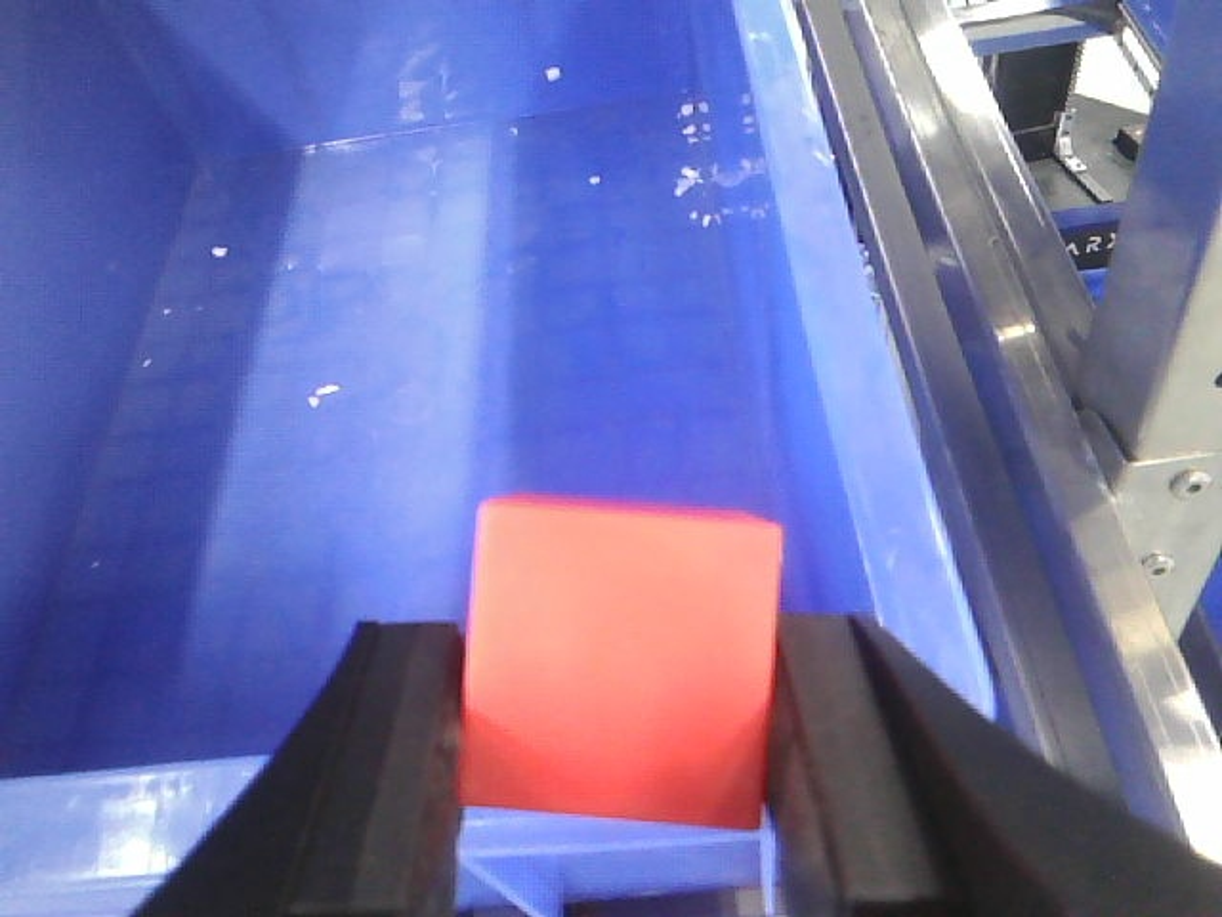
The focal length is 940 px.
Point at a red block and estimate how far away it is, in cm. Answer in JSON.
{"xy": [617, 679], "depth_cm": 10.6}
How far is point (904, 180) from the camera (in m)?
0.532
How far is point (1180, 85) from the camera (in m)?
0.281
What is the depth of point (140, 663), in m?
0.393
